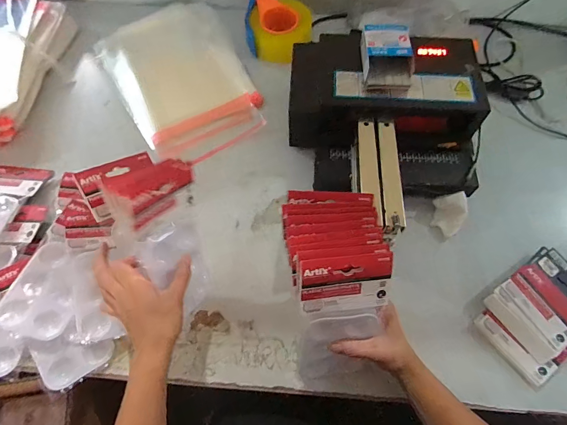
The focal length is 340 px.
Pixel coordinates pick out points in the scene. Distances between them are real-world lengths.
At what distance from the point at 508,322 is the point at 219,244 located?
42.9 centimetres

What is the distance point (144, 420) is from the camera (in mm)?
344

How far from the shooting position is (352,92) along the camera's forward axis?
1.722ft

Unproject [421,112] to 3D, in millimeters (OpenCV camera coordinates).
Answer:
(217, -157, 535)

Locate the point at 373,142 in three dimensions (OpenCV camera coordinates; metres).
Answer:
(0.130, -0.101, 0.496)

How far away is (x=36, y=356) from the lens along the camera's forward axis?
46.1cm

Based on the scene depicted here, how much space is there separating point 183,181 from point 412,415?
0.407 metres

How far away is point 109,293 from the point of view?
399 millimetres

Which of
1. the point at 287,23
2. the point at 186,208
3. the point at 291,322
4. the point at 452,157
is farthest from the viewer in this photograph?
the point at 287,23

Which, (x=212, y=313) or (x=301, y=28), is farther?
(x=301, y=28)

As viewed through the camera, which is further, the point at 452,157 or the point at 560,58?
the point at 560,58

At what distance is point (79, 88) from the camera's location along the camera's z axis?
28.01 inches

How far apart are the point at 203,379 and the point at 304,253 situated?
24.3 cm

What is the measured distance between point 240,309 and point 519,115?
0.619m

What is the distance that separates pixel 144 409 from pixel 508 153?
2.338 ft

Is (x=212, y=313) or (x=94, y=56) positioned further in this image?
(x=94, y=56)

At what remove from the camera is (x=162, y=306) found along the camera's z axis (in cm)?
38.6

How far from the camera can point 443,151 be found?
55.6 centimetres

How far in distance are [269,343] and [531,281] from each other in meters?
0.376

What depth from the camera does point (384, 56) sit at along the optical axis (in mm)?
514

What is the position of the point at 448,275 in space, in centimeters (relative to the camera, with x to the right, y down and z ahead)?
(25.1, 9.7, 51.7)

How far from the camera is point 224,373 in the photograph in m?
0.469

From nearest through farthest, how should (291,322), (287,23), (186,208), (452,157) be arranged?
(186,208), (291,322), (452,157), (287,23)
